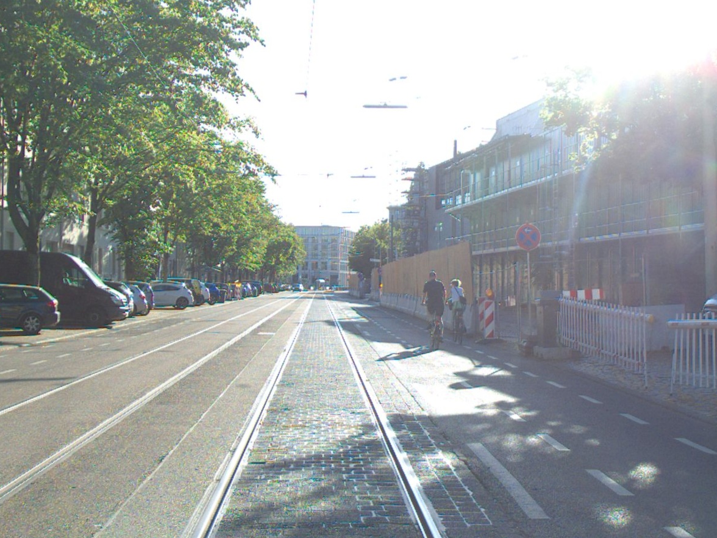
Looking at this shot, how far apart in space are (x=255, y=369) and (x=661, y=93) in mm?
11970

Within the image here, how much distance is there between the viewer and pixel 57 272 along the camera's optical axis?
36692 mm

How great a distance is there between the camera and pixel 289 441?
9.85 meters

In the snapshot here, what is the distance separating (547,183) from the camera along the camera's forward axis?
45.7m

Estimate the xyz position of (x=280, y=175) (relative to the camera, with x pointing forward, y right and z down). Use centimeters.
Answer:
(4152, -327, -371)

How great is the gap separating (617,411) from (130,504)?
7.33 meters

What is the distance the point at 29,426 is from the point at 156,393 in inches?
143

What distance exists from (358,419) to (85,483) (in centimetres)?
421

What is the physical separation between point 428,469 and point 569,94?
1953 cm

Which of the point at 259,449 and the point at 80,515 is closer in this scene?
the point at 80,515

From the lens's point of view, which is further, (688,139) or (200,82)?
(200,82)

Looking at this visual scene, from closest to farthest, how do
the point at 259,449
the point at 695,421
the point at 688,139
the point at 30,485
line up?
1. the point at 30,485
2. the point at 259,449
3. the point at 695,421
4. the point at 688,139

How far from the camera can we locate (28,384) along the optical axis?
1518 centimetres

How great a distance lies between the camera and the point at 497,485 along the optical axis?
306 inches

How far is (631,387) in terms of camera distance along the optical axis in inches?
609

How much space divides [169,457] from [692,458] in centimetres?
482

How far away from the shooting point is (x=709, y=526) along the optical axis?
6486 millimetres

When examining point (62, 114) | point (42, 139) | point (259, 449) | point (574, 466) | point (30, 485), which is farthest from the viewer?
point (42, 139)

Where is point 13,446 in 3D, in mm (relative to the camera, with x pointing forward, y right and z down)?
(9353, -3206, 1577)

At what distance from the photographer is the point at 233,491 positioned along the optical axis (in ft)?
24.3

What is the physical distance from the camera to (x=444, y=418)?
11.5 meters

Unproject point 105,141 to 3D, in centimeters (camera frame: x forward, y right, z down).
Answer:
(3584, -900, -435)
